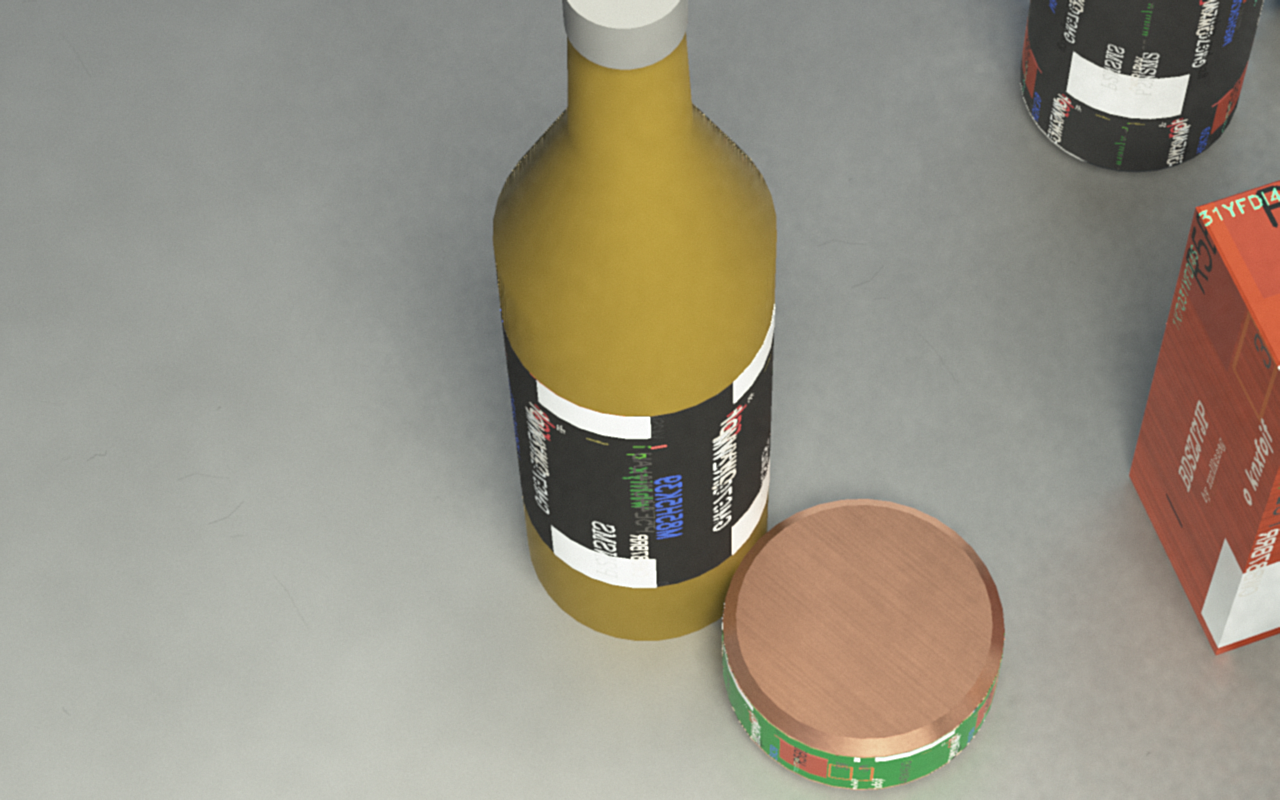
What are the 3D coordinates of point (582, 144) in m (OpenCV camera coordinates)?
(-0.014, -0.064, 0.815)

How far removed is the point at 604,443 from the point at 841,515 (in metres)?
0.122

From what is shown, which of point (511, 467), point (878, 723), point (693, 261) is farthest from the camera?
point (511, 467)

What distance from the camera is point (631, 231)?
32.63 inches

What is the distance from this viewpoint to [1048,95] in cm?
107.8

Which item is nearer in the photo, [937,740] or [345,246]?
[937,740]

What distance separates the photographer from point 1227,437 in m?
0.932

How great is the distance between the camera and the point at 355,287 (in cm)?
107.9

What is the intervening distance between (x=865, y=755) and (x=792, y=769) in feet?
0.108

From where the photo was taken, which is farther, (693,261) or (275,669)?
(275,669)

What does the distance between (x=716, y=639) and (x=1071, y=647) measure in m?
0.110

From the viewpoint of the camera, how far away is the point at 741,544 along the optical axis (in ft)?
3.239

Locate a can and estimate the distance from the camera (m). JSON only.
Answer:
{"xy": [862, 643], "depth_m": 0.977}

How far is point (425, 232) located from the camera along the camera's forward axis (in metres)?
1.089

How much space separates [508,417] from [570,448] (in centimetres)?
14.5

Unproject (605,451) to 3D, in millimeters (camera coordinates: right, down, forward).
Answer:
(-10, 14, 905)

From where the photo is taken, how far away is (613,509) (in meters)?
0.937

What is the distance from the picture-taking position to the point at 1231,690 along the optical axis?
100.6cm
